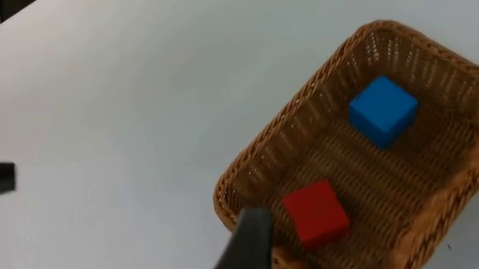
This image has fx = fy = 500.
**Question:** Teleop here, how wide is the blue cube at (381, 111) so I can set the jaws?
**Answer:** roughly 0.064 m

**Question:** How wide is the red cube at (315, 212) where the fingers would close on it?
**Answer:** roughly 0.047 m

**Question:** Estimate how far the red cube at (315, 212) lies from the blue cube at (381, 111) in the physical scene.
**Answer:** roughly 0.126 m

